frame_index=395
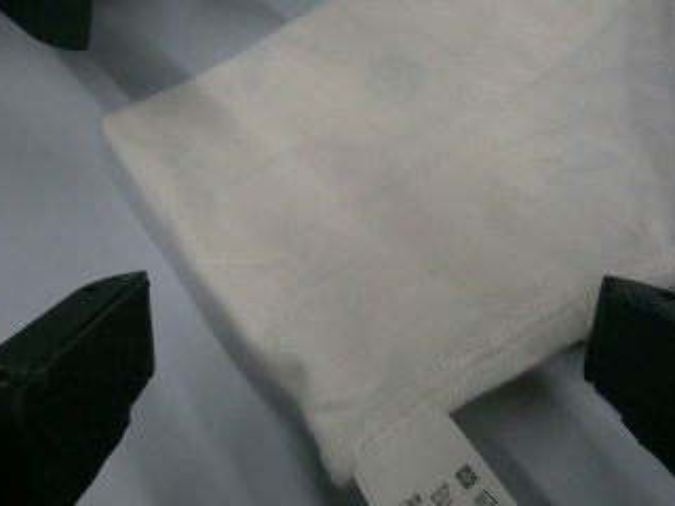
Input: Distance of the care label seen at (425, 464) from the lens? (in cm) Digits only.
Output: 7.8
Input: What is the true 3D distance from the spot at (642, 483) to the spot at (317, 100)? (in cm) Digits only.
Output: 13.2
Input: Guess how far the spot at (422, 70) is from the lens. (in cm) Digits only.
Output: 15.3
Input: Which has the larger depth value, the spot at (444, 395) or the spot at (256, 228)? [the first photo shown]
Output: spot at (256, 228)
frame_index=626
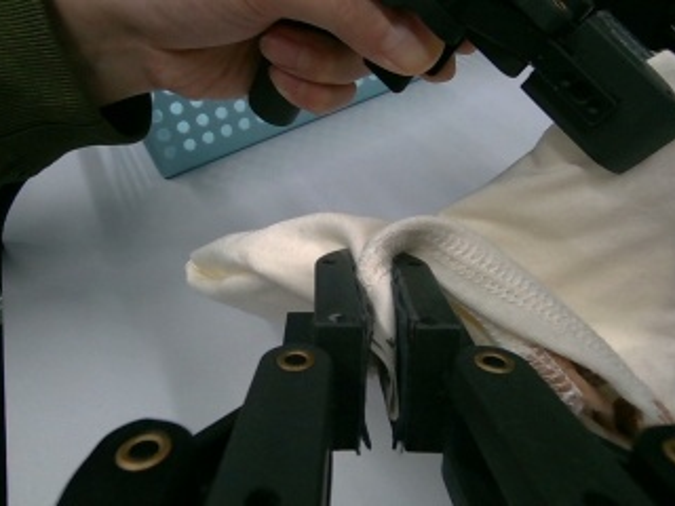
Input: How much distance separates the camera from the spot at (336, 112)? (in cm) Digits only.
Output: 39.0
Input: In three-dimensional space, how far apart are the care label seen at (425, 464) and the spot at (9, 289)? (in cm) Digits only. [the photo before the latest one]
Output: 12.7
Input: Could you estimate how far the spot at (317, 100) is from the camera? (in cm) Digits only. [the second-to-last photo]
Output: 15.0
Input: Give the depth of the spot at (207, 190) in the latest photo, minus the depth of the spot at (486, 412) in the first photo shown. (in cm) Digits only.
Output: 22.7
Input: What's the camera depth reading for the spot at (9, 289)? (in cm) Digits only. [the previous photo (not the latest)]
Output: 13.2
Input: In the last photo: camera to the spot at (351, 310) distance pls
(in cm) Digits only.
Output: 8.1
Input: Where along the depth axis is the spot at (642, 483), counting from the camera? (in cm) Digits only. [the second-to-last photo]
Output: 9.8
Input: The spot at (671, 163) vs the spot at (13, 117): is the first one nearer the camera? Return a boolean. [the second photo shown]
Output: true
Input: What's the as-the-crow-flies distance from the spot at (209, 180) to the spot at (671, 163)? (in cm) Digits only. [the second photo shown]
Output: 29.4
